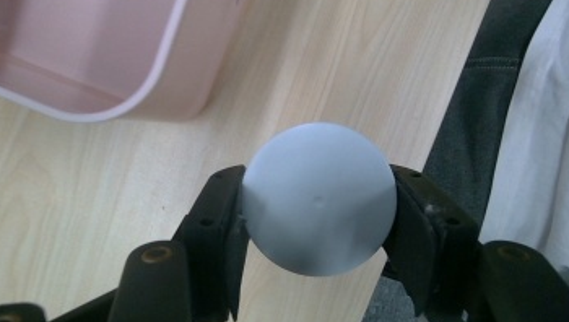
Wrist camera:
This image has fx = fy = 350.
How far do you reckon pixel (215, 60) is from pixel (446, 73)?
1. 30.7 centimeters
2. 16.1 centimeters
2. 16.1 centimeters
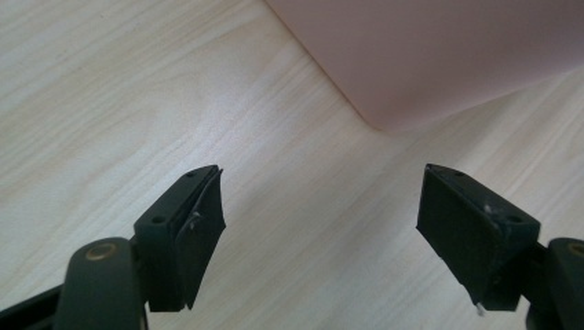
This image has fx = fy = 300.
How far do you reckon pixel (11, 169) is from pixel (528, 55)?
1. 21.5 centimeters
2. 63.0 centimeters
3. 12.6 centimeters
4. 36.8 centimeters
1. 21.5 centimeters
